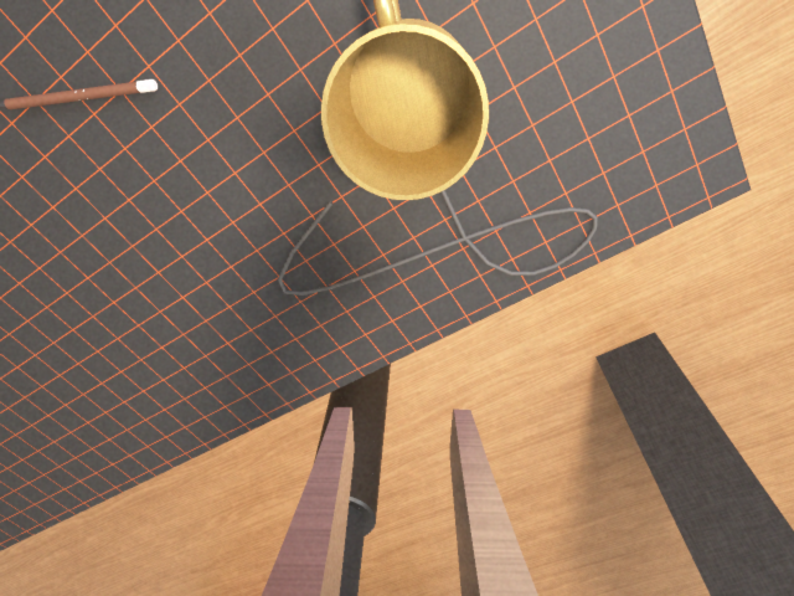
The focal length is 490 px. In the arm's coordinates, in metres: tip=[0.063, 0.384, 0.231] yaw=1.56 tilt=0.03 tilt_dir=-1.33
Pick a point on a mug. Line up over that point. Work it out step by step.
Mug: at (405, 108)
Going straight down, the gripper lands at: (418, 120)
Gap right in the picture: about -0.010 m
Gap up in the picture: about 0.008 m
Picture right, in the arm's axes = (cos(yaw), sin(yaw)) = (cos(1.56), sin(1.56)) = (0.011, 1.000)
Picture up, in the arm's axes = (-sin(yaw), cos(yaw)) = (-1.000, 0.011)
Move = gap right * picture right + gap up * picture up = -0.010 * (0.011, 1.000) + 0.008 * (-1.000, 0.011) = (-0.008, -0.010) m
Target = tip + move = (0.063, 0.384) + (-0.008, -0.010) = (0.055, 0.374) m
Distance to move = sqrt((-0.008)^2 + (-0.010)^2) = 0.013 m
Already lined up (within 0.02 m)? 0.013 < 0.02, so yes
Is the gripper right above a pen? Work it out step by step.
Pen: at (80, 94)
Going straight down, the gripper lands at: (418, 120)
Gap right in the picture: about -0.249 m
Gap up in the picture: about 0.015 m
Picture right, in the arm's axes = (cos(yaw), sin(yaw)) = (cos(1.56), sin(1.56)) = (0.011, 1.000)
Picture up, in the arm's axes = (-sin(yaw), cos(yaw)) = (-1.000, 0.011)
Move = gap right * picture right + gap up * picture up = -0.249 * (0.011, 1.000) + 0.015 * (-1.000, 0.011) = (-0.018, -0.249) m
Target = tip + move = (0.063, 0.384) + (-0.018, -0.249) = (0.045, 0.135) m
Distance to move = sqrt((-0.018)^2 + (-0.249)^2) = 0.250 m
Lined up (within 0.02 m)? 0.250 >= 0.02, so no
